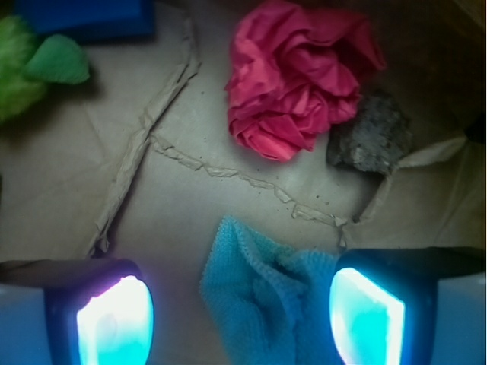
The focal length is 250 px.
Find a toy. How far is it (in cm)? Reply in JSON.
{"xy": [30, 68], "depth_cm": 8.4}
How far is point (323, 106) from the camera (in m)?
0.09
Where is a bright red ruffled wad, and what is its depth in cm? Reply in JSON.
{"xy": [297, 76], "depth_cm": 8.4}
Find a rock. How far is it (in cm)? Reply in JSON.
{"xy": [370, 138], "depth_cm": 9.7}
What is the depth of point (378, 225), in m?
0.12
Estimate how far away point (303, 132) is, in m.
0.10
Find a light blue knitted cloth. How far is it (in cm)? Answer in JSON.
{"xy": [262, 292], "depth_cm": 9.4}
